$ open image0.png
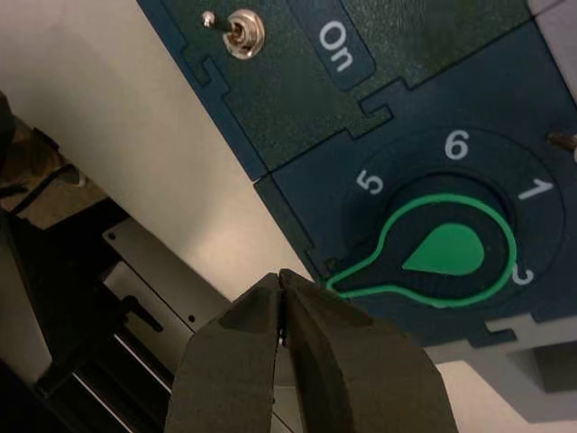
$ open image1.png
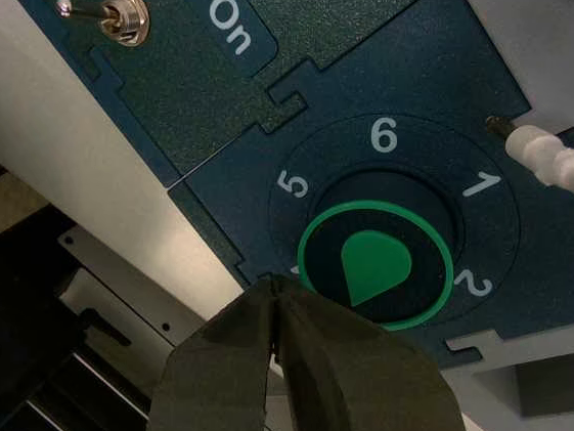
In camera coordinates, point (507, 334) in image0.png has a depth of 155 mm.
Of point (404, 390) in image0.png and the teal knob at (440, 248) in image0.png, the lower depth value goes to point (404, 390) in image0.png.
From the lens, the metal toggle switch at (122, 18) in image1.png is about 124 mm away.
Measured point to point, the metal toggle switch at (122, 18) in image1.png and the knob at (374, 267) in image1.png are 102 mm apart.
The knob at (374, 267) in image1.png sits 120 mm from the camera.
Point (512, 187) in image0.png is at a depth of 134 mm.
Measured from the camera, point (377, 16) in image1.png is 110 mm away.
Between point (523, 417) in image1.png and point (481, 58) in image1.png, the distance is 118 mm.
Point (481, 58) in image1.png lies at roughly 107 mm from the camera.
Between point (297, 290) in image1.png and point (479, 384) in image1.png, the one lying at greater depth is point (479, 384) in image1.png.
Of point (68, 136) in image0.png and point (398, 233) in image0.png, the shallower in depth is point (398, 233) in image0.png.
